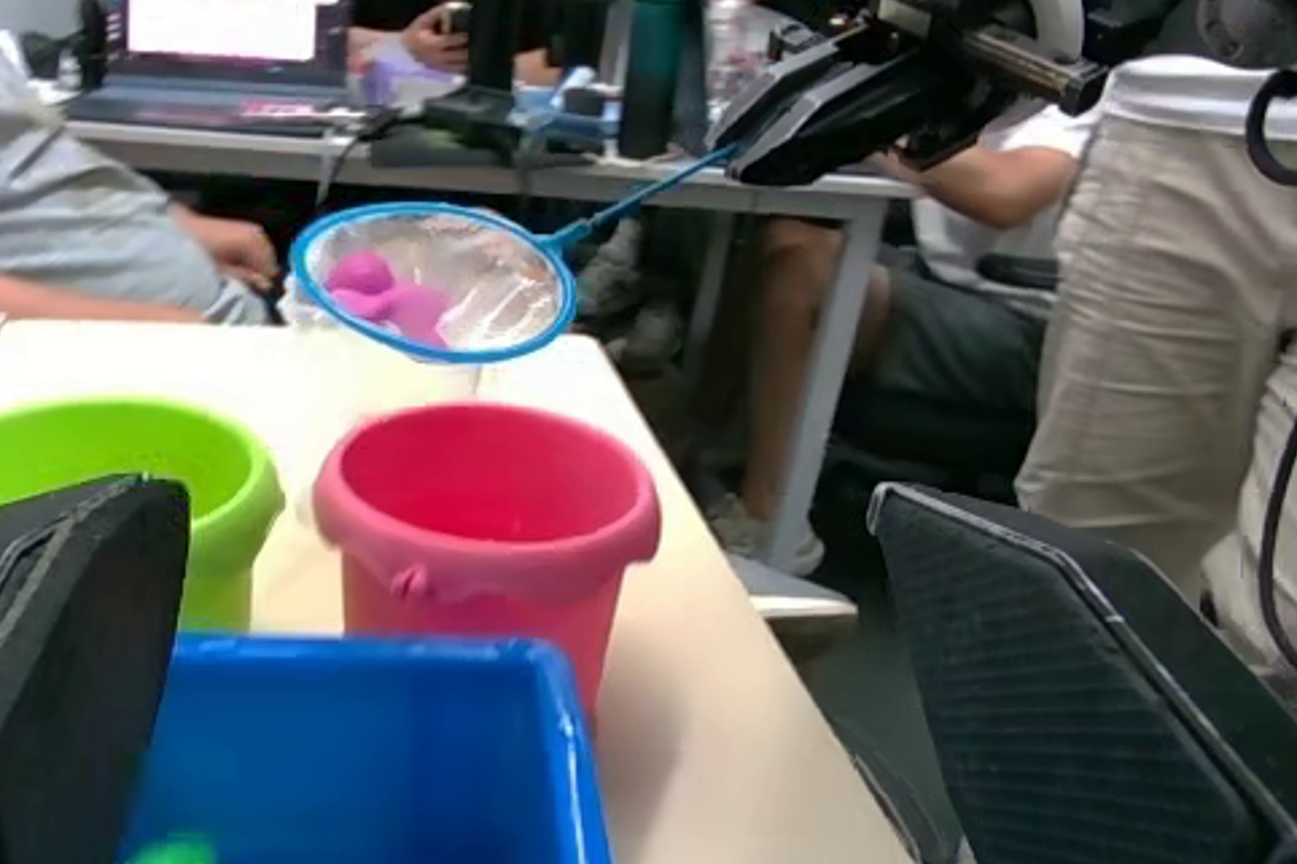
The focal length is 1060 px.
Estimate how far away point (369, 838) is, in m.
0.31
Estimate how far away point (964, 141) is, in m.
0.36
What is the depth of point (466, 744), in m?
0.30
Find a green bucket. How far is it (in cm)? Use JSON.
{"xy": [30, 450], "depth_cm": 37.7}
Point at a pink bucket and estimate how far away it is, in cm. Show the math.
Pixel: (507, 555)
Endpoints: (321, 479), (620, 578)
Size in the image = √((620 - 321)² + (578 - 479)²) = 315 px
True size ≈ 10.3 cm
Depth = focal length · true size / size in the image = 1060 · 10.3 / 315 = 34.7 cm
